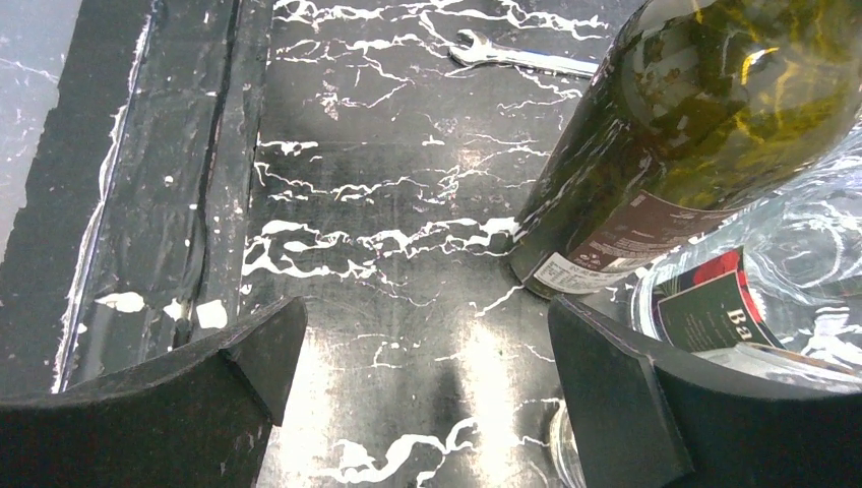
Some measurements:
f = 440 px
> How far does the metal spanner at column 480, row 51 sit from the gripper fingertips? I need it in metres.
0.280
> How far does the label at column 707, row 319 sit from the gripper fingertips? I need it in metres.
0.156
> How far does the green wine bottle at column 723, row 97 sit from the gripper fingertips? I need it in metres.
0.105
